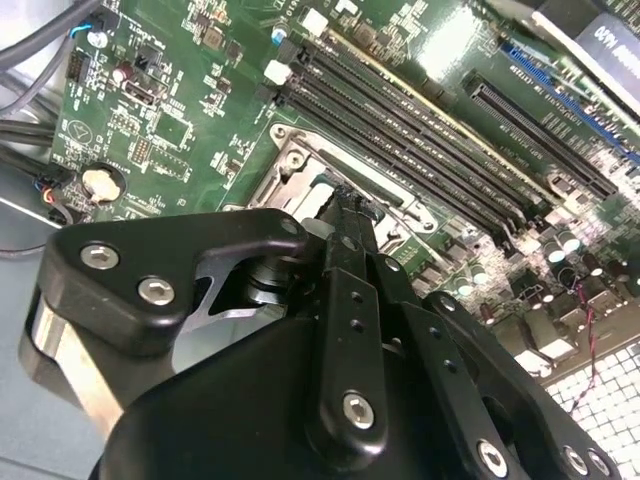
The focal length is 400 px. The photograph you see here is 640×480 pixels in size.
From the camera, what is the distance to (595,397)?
0.694 ft

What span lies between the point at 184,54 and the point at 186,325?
5.22 inches

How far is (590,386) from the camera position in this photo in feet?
0.70

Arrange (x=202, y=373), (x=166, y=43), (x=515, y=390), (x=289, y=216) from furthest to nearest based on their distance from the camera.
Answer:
(x=166, y=43) → (x=289, y=216) → (x=515, y=390) → (x=202, y=373)

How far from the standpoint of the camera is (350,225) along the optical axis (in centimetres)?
13.5

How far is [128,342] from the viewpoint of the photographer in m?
0.07

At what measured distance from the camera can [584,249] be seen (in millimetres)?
218

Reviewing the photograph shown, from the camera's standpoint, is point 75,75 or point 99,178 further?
point 99,178

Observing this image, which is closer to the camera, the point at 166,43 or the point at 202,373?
the point at 202,373

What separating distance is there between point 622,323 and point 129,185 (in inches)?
11.07

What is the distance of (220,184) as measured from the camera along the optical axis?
8.32 inches

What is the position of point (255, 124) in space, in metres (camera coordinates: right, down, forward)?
(-0.030, -0.054, 0.190)

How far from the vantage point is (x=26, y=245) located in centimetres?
21.1

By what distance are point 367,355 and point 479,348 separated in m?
0.04

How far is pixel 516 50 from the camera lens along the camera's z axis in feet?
0.49

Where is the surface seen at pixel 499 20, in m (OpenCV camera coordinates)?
(0.065, -0.078, 0.140)

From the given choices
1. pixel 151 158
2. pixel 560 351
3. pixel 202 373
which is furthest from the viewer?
pixel 560 351

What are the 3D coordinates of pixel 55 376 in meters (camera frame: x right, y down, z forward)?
(-0.051, 0.027, 0.076)

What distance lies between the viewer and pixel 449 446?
0.214ft

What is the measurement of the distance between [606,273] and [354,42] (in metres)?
0.19

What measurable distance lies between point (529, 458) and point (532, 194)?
152 millimetres

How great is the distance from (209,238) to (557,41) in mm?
99

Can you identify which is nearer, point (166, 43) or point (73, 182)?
point (166, 43)
